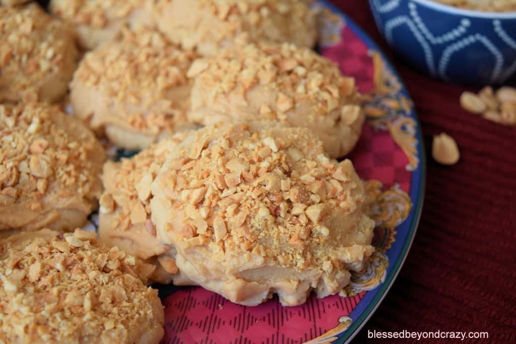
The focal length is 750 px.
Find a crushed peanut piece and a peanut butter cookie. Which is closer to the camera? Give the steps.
Crushed peanut piece: pixel (445, 149), depth ~ 26.2 cm
Peanut butter cookie: pixel (262, 212), depth ~ 20.3 cm
Comparison: 20.3 < 26.2
Closer: peanut butter cookie
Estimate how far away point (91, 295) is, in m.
0.196
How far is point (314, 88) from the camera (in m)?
0.235
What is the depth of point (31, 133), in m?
0.229
